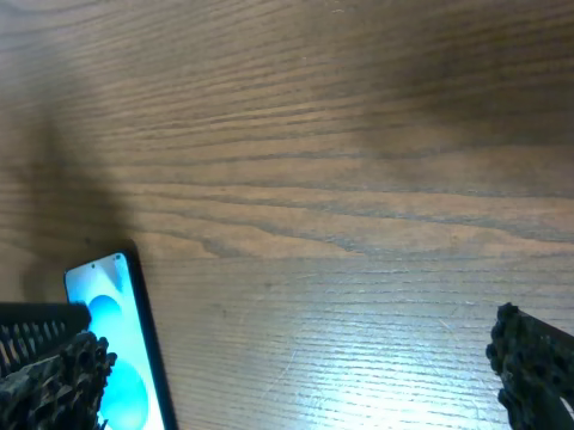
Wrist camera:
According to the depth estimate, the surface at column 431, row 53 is 201 millimetres from the camera.
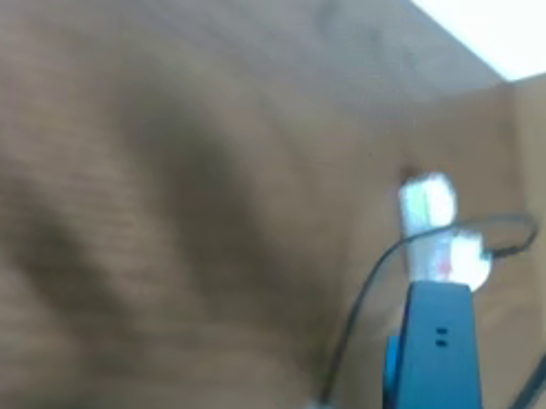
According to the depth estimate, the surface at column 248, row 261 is 454 millimetres from the camera.
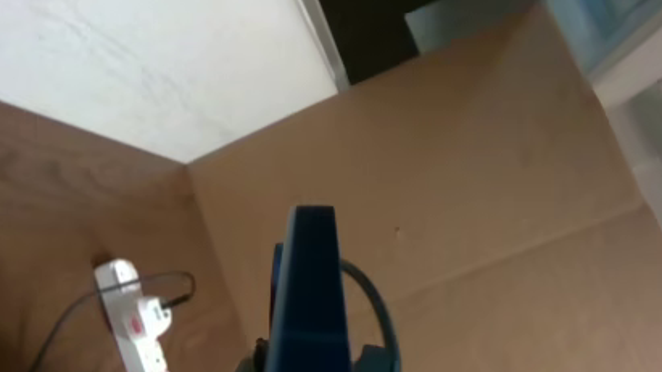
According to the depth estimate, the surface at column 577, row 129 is 935 millimetres from the camera.
